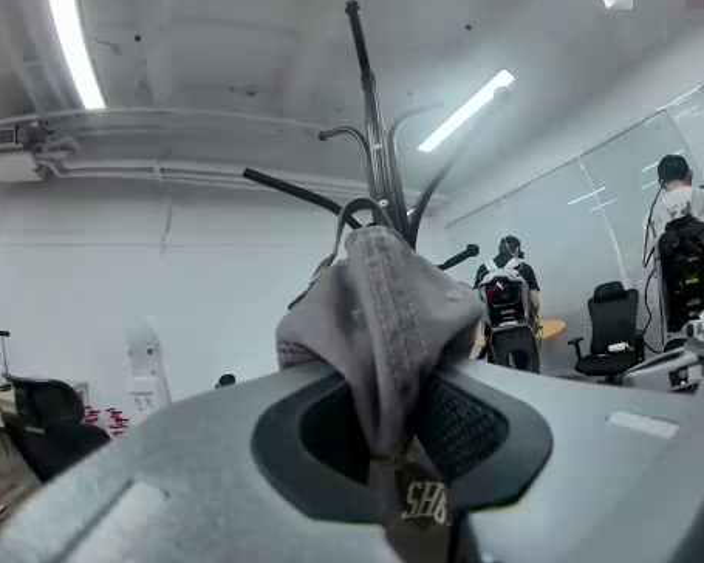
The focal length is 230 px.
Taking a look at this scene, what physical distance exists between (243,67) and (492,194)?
359.7 cm

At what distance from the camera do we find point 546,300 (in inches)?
86.78

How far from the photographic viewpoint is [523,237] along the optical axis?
243.4 cm

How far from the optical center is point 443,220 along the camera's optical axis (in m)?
3.76

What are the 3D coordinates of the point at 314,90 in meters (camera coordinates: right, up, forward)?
(-0.551, 2.293, 2.294)

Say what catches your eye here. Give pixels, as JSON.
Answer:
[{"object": "cap", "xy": [382, 325]}]

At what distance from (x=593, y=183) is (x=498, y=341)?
210.7 centimetres

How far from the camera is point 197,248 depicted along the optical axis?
2445mm

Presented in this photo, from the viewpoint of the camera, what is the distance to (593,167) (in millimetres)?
1497

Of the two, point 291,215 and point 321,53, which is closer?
point 321,53

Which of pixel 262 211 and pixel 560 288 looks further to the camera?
pixel 262 211

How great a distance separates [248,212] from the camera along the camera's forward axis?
2.73 metres

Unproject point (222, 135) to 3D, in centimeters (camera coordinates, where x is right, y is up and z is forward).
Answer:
(-170.5, 172.8, 244.4)

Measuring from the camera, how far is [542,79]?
1.58 meters

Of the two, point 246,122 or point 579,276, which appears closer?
point 579,276

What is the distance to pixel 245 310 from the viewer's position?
100.45 inches

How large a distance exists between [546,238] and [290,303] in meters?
3.14

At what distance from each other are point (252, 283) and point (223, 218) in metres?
0.85
